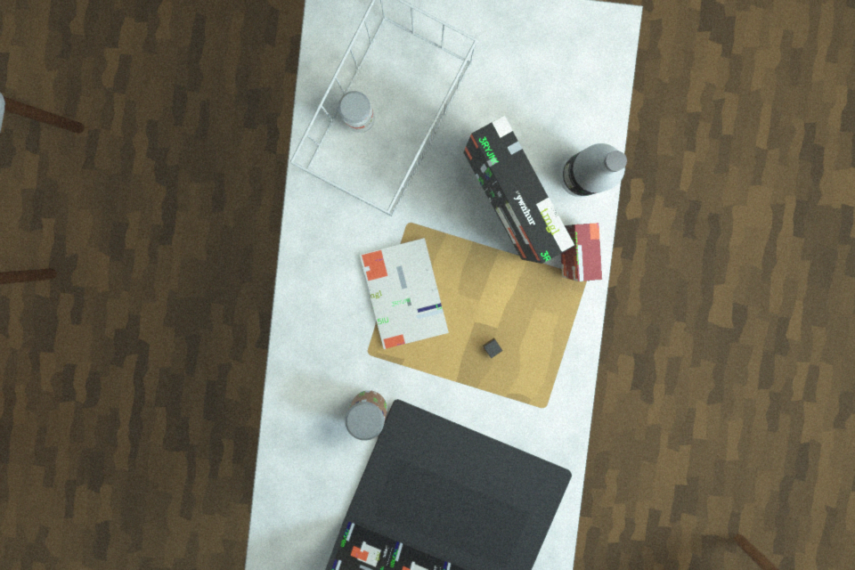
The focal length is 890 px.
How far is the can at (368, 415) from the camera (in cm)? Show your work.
Actual span ≈ 6.3 cm
Endpoints: (348, 410), (384, 419)
Apparent span = √((384 - 348)² + (419 - 410)²) = 37 px
Depth = focal length · actual span / apparent span = 890 · 6.3 / 37 = 151.5 cm
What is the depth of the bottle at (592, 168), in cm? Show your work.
Actual span ≈ 7.1 cm
Endpoints: (586, 149), (600, 192)
Apparent span = √((600 - 586)² + (192 - 149)²) = 45 px
Depth = focal length · actual span / apparent span = 890 · 7.1 / 45 = 140.4 cm
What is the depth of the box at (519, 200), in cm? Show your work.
Actual span ≈ 21.7 cm
Endpoints: (481, 128), (550, 258)
Apparent span = √((550 - 481)² + (258 - 128)²) = 147 px
Depth = focal length · actual span / apparent span = 890 · 21.7 / 147 = 131.4 cm
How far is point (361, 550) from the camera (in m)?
1.558
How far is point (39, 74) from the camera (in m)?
2.257
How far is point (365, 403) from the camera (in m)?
1.490
